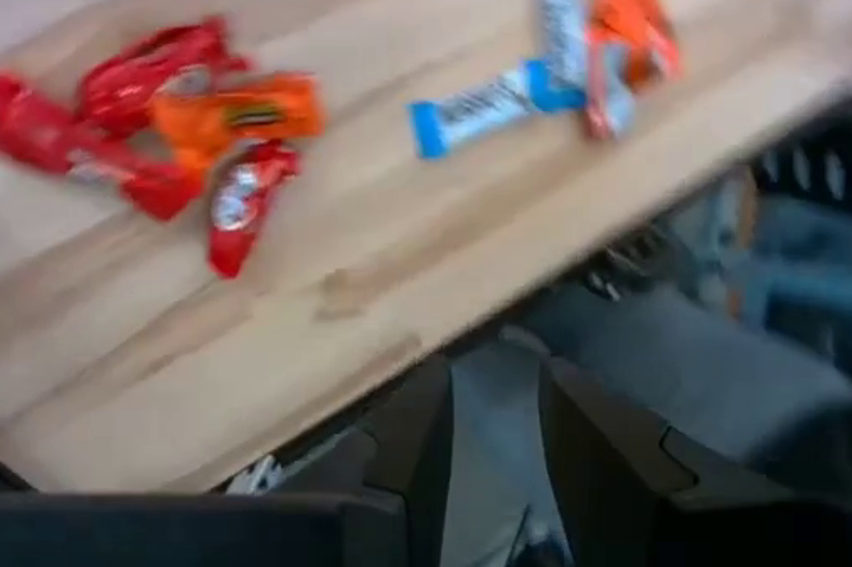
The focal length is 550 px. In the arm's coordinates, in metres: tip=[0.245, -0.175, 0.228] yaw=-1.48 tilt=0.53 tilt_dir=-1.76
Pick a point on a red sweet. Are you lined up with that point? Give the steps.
Red sweet: pixel (36, 135)
Where the gripper would land: (257, 148)
Offset right in the picture ≈ -0.091 m
Offset up in the picture ≈ 0.015 m
Picture right, in the arm's axes = (cos(yaw), sin(yaw)) = (cos(-1.48), sin(-1.48)) = (0.091, -0.996)
Picture up, in the arm's axes = (-sin(yaw), cos(yaw)) = (0.996, 0.091)
Move = offset right * picture right + offset up * picture up = -0.091 * (0.091, -0.996) + 0.015 * (0.996, 0.091) = (0.007, 0.092) m
Goal = tip + move = (0.245, -0.175) + (0.007, 0.092) = (0.252, -0.083) m
Distance to move = sqrt(0.007^2 + 0.092^2) = 0.092 m
Lined up (within 0.02 m)? 0.092 >= 0.02, so no
